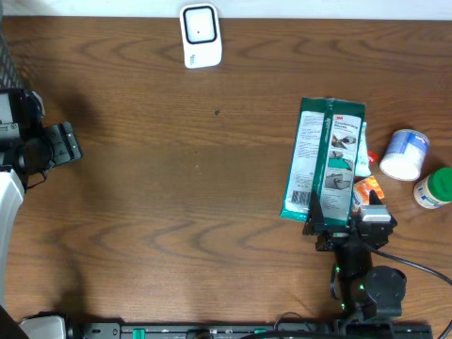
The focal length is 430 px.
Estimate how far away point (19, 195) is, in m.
0.541
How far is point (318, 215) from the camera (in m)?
0.715
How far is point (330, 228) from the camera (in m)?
0.699
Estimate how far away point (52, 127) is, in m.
0.714
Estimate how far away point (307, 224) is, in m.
0.757
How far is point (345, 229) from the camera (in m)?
0.698
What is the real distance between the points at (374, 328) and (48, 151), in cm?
57.7
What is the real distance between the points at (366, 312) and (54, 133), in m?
0.555
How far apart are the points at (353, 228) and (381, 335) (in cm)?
16.4
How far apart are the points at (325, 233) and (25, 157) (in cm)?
47.7
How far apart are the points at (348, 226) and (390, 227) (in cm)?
7.7
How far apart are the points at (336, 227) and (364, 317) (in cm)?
14.4
